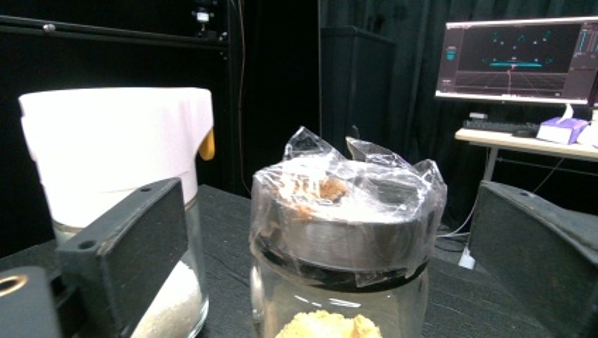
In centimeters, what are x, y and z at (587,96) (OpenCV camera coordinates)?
(121.9, -30.6, 128.6)

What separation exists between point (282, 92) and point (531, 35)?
43.80 inches

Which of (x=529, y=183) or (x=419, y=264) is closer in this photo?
(x=419, y=264)

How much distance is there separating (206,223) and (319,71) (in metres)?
1.105

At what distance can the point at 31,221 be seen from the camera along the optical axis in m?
0.976

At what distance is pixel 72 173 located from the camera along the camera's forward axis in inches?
4.34

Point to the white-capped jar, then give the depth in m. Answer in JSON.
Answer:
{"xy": [120, 162], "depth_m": 0.112}

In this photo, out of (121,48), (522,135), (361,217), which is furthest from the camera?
(522,135)

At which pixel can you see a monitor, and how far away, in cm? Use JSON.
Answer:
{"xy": [518, 59], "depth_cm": 136.9}

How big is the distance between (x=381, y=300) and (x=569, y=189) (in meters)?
1.836

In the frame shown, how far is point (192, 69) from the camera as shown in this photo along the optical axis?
1254 mm

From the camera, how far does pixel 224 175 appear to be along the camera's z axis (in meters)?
1.498

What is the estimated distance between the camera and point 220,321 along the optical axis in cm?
17.7

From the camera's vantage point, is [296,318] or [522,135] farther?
[522,135]

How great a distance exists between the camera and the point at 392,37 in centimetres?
188.4

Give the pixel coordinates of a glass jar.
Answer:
(346, 238)

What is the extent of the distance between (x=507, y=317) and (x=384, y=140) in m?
1.898

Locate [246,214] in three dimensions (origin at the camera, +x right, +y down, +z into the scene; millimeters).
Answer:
(-52, 46, 308)

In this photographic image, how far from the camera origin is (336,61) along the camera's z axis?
140.6 cm

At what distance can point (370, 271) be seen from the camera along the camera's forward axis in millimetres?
74
